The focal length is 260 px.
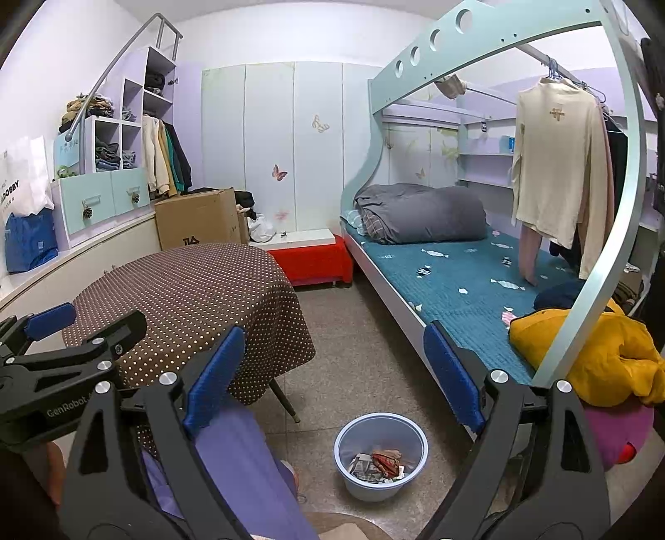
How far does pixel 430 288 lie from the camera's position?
0.987 m

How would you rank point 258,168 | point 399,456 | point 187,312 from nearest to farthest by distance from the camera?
1. point 187,312
2. point 399,456
3. point 258,168

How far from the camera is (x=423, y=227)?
1518mm

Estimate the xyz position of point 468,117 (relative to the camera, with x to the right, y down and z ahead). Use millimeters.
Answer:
(1202, -1256, 1844)

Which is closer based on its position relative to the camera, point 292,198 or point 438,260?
point 438,260

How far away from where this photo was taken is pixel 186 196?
1286 millimetres

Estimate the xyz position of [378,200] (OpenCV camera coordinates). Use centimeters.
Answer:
(29.2, -38.2, 172.5)

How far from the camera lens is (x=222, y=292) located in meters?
0.440

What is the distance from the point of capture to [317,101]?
70.02 inches

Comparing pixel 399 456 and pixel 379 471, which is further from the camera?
pixel 399 456

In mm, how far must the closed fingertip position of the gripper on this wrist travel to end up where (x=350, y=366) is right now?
1146

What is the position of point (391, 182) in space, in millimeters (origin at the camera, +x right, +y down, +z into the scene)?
(478, -627, 2087)

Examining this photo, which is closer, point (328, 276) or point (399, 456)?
point (399, 456)

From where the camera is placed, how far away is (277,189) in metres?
1.965

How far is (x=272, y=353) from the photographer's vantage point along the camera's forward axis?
1.639 feet

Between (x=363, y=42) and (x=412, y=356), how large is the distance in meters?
2.417

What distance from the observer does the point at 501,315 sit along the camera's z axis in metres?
0.746

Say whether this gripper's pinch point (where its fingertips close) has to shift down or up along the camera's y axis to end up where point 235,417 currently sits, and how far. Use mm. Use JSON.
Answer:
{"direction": "down", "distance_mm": 253}

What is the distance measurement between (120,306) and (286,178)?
68.18 inches

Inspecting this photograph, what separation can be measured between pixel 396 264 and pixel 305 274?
0.797 meters

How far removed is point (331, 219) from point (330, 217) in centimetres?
1.5

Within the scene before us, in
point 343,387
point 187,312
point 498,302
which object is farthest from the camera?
point 343,387

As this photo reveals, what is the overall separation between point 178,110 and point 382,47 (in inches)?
71.15

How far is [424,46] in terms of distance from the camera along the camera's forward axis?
905 millimetres

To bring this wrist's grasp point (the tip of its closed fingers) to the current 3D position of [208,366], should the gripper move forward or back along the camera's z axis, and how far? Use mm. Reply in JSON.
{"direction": "back", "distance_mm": 52}

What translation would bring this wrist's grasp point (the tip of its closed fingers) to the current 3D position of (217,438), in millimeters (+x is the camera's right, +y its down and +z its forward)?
(-195, 263, 179)

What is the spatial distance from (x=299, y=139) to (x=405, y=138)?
0.889 m
